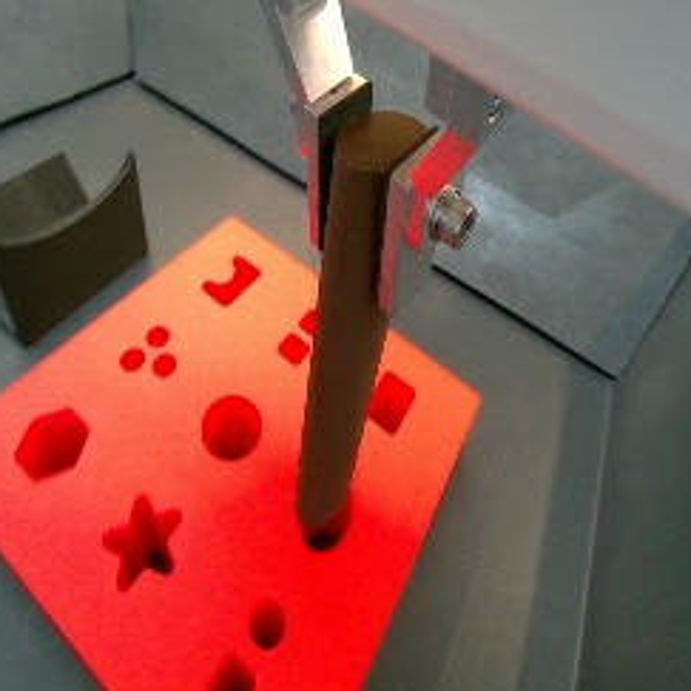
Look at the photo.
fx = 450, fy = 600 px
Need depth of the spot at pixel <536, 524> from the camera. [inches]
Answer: 12.5 in
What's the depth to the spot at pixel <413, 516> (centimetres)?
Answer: 25.0 cm
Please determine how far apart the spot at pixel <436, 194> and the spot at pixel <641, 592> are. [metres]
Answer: 0.251 m
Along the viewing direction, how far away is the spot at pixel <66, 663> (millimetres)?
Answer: 227 mm
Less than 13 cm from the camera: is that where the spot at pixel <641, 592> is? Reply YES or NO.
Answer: NO
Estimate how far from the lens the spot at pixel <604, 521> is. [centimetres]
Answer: 31.8 cm
